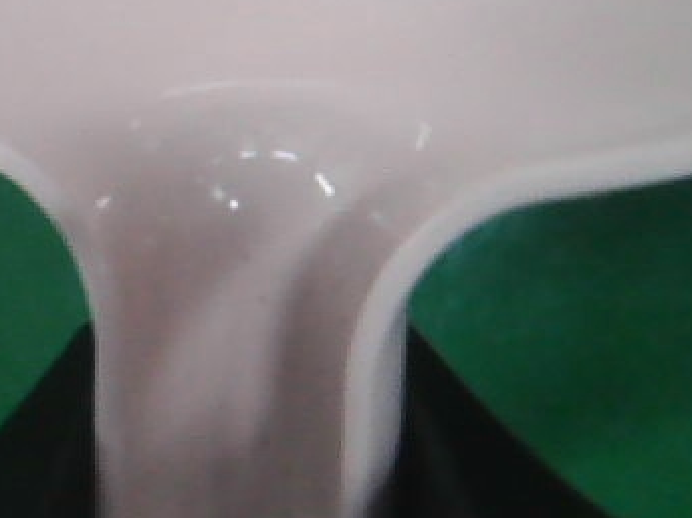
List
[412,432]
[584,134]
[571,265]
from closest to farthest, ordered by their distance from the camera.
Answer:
[412,432], [584,134], [571,265]

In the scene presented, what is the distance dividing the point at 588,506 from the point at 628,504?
0.462 ft

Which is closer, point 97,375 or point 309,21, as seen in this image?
point 97,375

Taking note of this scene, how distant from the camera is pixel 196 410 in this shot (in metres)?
0.094

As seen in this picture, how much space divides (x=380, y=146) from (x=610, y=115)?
0.089 ft

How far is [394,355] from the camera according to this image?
0.336 feet

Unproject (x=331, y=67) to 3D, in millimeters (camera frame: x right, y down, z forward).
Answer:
(-2, -25, 128)

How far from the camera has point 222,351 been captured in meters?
0.106

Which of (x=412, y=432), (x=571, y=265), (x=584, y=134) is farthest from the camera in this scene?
(x=571, y=265)

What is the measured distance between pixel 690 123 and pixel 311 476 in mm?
70

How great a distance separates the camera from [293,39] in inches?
5.37

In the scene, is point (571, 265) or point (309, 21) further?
point (571, 265)

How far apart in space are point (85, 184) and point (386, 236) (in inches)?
1.32

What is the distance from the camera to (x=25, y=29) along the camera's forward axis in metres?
0.129

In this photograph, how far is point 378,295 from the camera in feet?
0.324

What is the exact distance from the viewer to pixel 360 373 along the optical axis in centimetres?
11.1

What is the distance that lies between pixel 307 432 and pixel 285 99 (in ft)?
0.144

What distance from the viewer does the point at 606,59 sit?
0.382 ft

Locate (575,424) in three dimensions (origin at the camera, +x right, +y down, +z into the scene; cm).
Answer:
(4.5, 3.2, 21.2)

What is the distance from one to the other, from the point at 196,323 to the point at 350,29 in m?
0.053

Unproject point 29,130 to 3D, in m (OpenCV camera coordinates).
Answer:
(-0.036, -0.015, 0.111)

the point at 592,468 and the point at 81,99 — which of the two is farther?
the point at 592,468

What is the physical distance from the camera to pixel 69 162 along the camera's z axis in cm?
10.9
